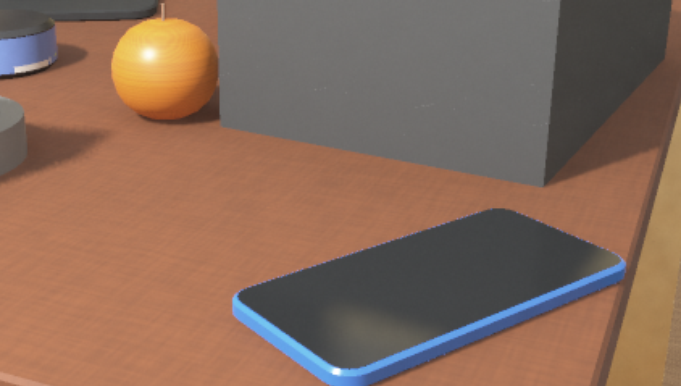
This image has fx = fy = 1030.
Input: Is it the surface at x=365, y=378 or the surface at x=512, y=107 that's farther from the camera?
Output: surface at x=512, y=107
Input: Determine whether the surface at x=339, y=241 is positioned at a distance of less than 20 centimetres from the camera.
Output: no
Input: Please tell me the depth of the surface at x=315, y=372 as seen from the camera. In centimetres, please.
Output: 36.8
